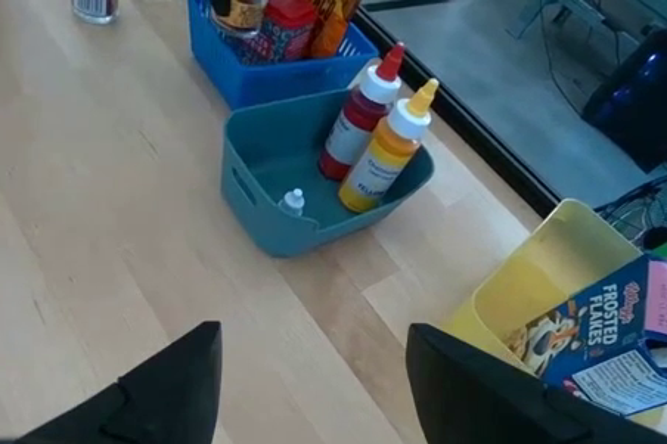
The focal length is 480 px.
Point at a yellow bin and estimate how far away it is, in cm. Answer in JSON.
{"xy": [545, 281], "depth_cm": 41.1}
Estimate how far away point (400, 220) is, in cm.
41.2
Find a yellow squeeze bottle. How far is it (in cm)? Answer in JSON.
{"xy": [387, 145], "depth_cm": 34.4}
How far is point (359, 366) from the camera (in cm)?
32.2
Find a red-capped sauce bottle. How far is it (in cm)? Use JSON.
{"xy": [363, 108], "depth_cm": 35.6}
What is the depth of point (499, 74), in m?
2.518
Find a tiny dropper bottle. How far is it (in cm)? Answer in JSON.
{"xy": [292, 205], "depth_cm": 32.7}
